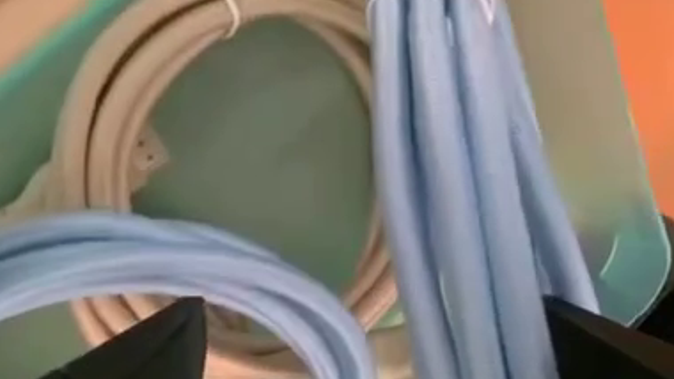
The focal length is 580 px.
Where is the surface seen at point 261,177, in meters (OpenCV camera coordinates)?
(-0.026, -0.004, 0.194)

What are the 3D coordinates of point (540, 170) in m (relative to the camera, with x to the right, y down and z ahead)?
(0.036, -0.003, 0.105)

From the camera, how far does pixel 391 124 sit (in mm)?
98

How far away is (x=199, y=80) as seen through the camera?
0.172 metres

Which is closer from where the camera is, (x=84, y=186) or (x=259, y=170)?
(x=84, y=186)

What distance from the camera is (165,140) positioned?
174 millimetres

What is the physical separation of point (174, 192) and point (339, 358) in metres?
0.074

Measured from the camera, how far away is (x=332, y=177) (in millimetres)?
206

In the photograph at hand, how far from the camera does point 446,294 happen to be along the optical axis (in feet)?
0.311

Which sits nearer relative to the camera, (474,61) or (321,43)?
(474,61)

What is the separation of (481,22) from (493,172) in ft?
0.085

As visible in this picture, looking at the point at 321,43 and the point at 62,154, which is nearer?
the point at 62,154

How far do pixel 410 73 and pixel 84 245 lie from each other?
77mm

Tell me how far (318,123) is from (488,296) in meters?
0.114

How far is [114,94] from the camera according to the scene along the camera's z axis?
130 mm

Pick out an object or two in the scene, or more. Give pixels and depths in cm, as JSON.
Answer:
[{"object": "loose coil", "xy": [185, 261], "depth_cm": 12.5}, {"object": "beige coil", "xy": [149, 50], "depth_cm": 13.2}]

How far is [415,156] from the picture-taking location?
9.9 centimetres

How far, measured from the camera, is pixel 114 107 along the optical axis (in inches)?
5.15
